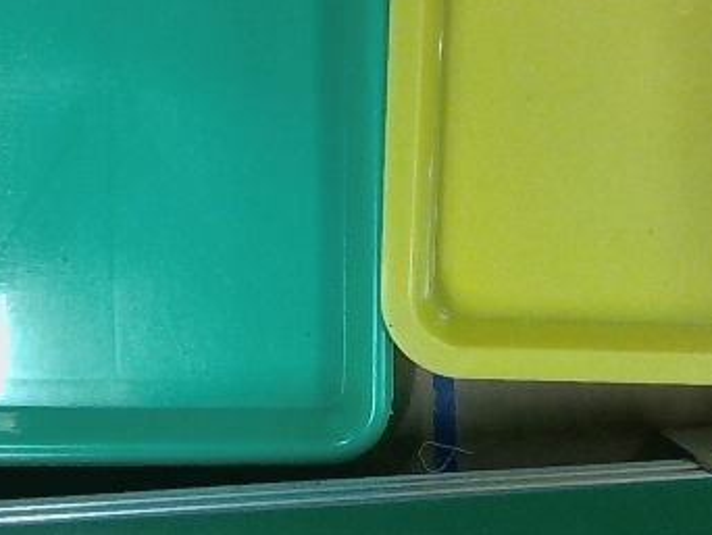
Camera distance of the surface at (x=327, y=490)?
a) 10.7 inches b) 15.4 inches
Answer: b)
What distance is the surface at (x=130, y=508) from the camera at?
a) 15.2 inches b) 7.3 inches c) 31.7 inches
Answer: a)
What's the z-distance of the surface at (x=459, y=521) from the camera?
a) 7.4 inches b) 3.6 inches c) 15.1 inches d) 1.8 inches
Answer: c)
